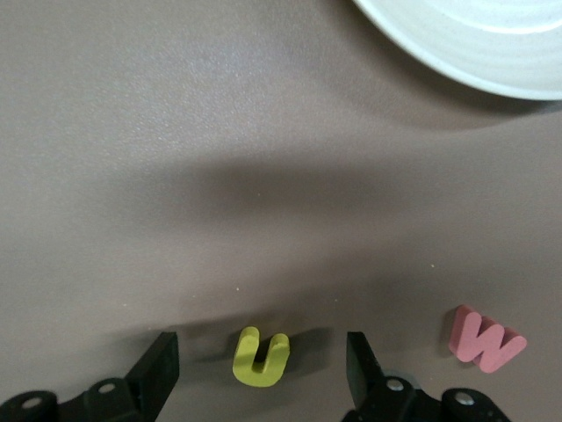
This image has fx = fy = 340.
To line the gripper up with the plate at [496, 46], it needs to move 4 inches right.
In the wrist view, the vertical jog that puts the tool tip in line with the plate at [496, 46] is 5 inches up.
